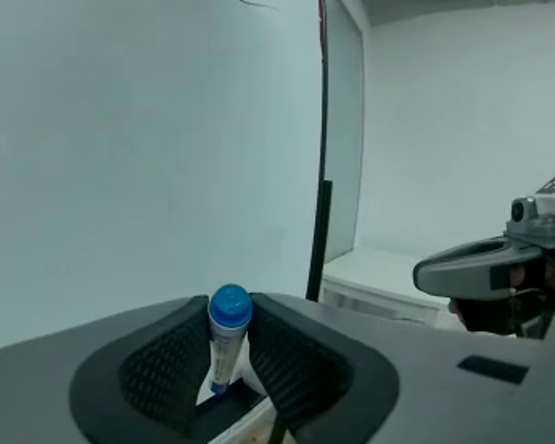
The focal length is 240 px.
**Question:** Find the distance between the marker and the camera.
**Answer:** about 90 millimetres

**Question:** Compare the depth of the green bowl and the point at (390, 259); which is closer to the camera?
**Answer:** not in the image

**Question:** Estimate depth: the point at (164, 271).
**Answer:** about 211 millimetres

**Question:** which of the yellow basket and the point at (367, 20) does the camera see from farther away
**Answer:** not in view

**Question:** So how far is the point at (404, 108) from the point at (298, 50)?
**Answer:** about 1654 millimetres

